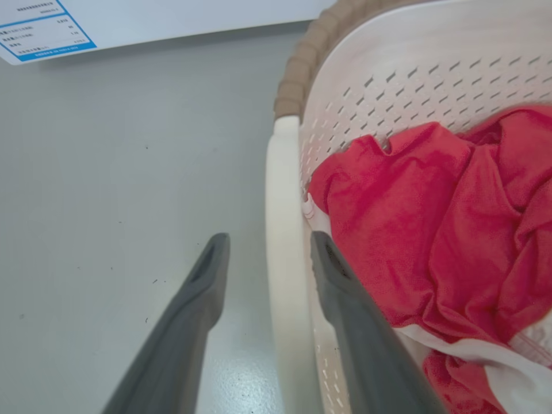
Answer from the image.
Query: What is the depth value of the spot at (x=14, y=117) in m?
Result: 0.253
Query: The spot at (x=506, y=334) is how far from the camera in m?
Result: 0.142
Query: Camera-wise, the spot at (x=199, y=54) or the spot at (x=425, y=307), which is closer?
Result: spot at (x=425, y=307)
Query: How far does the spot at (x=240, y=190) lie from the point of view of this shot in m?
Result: 0.238
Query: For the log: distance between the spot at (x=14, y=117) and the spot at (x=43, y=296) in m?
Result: 0.167
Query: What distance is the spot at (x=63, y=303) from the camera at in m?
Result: 0.226
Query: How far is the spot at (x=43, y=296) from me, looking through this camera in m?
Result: 0.226
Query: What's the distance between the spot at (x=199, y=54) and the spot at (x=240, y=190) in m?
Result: 0.129
